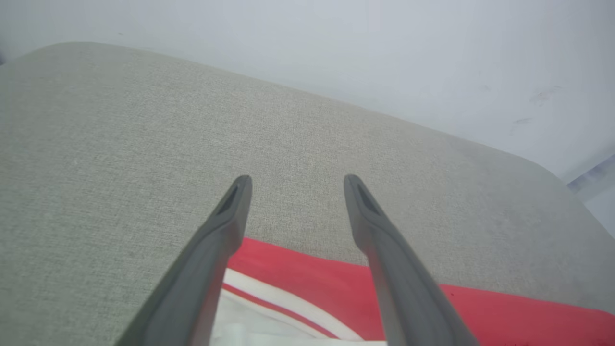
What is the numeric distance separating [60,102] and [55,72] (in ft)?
0.250

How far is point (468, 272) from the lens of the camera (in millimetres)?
247

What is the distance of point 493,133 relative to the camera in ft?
2.403

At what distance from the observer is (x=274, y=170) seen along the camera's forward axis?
10.47 inches

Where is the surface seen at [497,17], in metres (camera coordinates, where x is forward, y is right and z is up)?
(0.509, 0.433, 0.332)

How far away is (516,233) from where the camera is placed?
314mm

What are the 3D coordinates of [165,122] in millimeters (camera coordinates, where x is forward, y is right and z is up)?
(269, -163, 48)

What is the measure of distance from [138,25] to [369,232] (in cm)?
69.3

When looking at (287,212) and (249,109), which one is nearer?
(287,212)

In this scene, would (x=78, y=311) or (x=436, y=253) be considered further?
(x=436, y=253)

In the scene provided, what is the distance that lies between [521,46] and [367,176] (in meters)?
0.596

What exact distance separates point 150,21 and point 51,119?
40.9cm

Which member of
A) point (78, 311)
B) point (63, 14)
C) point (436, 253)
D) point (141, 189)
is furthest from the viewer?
point (63, 14)

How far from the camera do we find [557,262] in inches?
11.85

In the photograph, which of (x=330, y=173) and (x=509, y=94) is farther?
(x=509, y=94)

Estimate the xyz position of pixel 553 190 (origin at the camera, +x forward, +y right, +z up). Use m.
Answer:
(0.453, 0.503, -0.054)

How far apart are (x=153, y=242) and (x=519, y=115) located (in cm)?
93.5

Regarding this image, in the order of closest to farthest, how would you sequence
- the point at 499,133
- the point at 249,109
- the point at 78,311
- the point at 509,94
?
the point at 78,311 < the point at 249,109 < the point at 509,94 < the point at 499,133

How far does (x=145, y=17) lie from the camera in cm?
51.2

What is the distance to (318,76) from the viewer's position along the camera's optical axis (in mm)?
607

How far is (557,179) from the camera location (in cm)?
50.5

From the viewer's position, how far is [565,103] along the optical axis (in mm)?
648

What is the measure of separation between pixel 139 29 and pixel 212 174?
1.716ft
